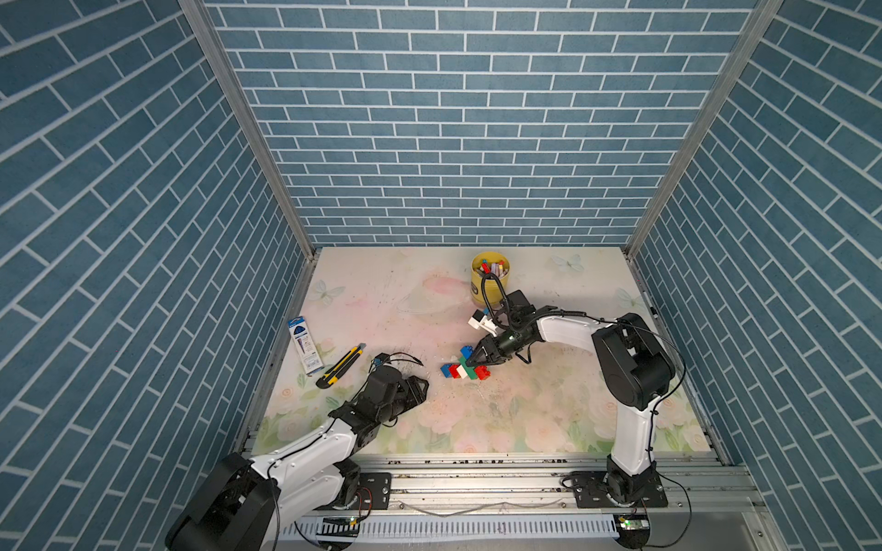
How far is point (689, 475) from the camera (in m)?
0.790
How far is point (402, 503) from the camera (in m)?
0.739
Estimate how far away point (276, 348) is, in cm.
103.9
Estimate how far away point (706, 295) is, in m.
0.905
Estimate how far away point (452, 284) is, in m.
1.135
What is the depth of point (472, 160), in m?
0.994
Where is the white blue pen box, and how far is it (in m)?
(308, 351), 0.959 m
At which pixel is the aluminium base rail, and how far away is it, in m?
(436, 497), 0.747 m
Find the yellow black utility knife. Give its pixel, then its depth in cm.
(330, 377), 90.8 cm
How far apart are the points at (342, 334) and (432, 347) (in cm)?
27.2
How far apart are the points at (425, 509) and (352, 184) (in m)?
0.901
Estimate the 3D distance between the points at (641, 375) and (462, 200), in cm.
75.8
